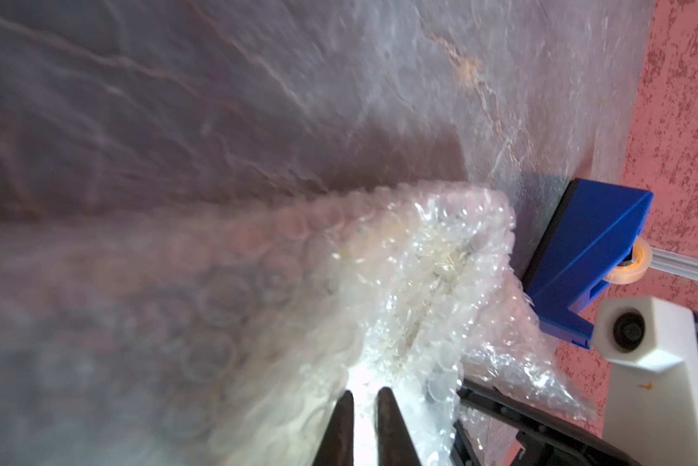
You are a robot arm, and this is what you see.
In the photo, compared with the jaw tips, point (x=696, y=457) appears lower.
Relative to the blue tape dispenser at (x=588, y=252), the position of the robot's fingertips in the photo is lower.
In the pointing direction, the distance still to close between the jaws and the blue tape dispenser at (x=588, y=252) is 0.173 meters.
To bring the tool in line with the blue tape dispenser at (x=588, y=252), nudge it right.
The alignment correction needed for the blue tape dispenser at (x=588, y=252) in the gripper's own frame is 0.209 meters to the right and 0.043 meters down.
